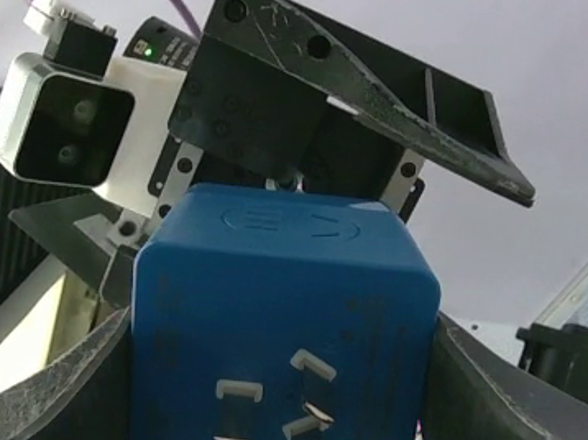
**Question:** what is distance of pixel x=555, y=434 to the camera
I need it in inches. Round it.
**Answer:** approx. 3 inches

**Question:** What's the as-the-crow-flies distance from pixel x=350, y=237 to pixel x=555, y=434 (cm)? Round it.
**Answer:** approx. 7 centimeters

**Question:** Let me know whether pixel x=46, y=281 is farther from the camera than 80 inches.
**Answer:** yes

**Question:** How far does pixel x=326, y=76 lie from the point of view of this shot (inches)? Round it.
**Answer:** approx. 8 inches

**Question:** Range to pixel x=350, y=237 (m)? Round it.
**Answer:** approx. 0.14 meters

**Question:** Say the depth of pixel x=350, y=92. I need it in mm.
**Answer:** approx. 196 millimeters

